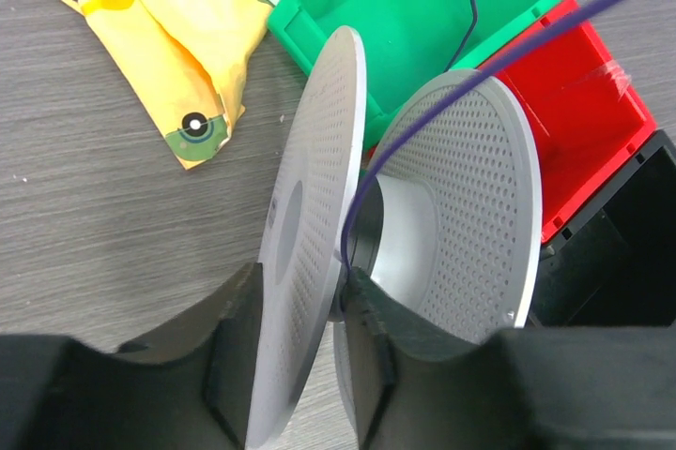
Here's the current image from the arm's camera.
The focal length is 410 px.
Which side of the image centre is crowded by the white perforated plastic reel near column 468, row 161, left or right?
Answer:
right
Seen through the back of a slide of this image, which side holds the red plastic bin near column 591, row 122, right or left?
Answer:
left
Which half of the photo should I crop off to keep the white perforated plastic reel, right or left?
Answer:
left
